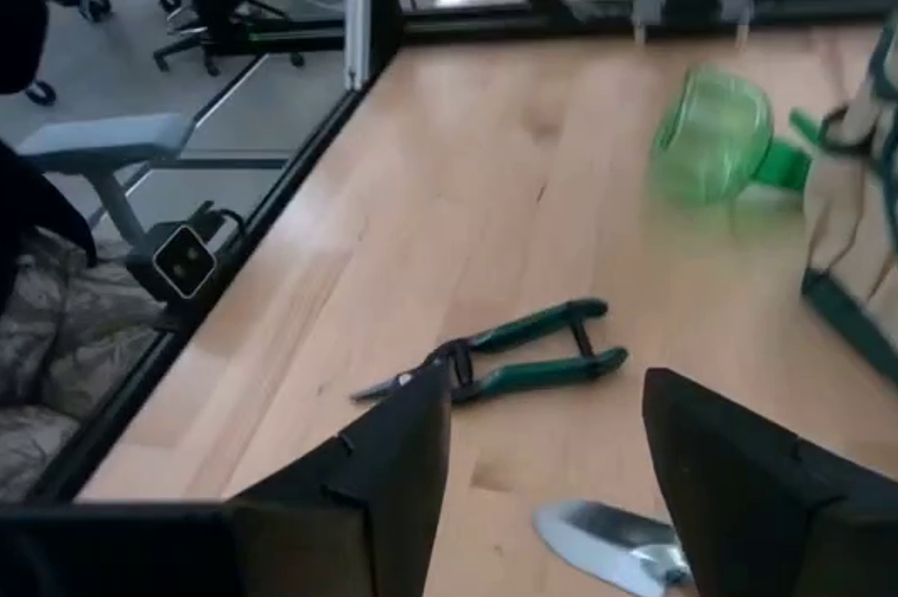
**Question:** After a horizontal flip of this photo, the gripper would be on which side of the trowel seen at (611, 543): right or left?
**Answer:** Right

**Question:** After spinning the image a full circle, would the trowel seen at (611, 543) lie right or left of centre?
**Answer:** Right

